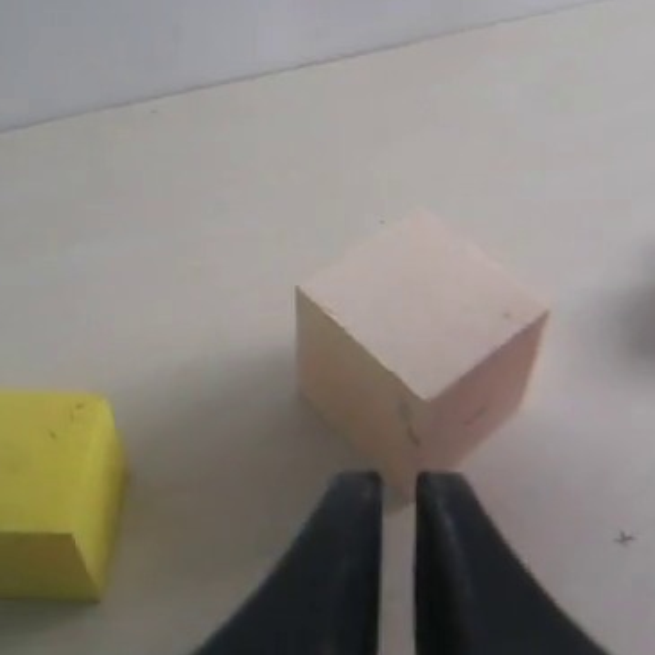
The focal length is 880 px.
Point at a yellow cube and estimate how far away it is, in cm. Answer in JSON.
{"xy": [13, 508], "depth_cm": 32.0}
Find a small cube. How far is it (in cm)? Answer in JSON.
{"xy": [420, 334], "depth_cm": 36.3}
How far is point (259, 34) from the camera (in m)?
0.579
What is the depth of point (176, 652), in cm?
34.8
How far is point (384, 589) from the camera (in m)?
0.371
